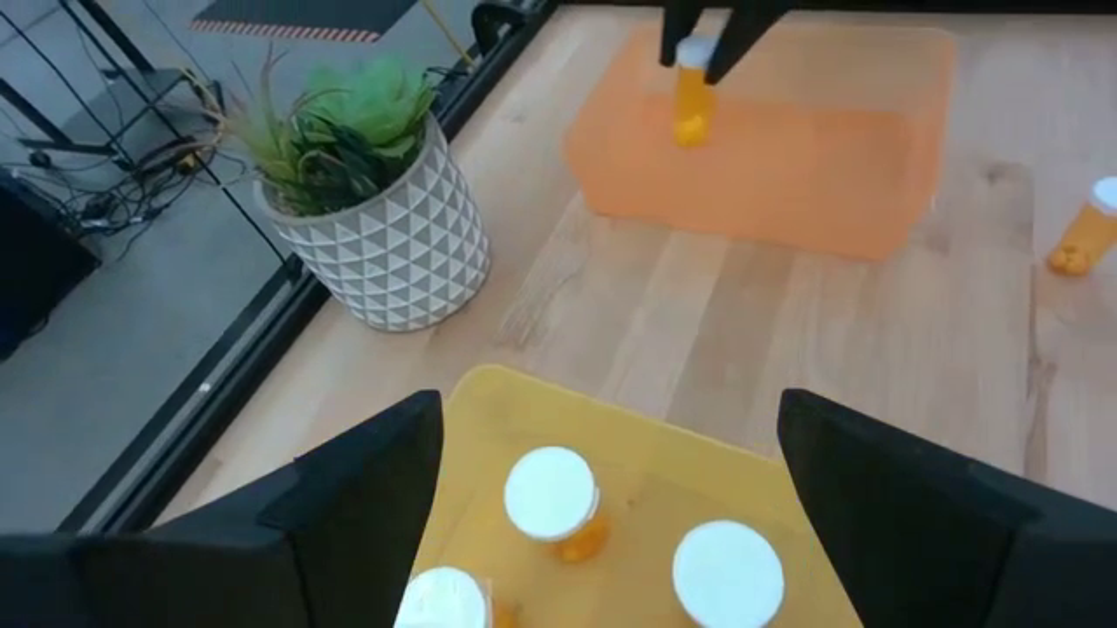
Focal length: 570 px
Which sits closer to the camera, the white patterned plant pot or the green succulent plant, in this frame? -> The green succulent plant.
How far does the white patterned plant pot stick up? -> About 11.8 cm.
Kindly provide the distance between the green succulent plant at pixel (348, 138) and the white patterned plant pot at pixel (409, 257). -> About 8.6 cm.
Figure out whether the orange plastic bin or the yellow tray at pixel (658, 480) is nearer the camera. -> The yellow tray.
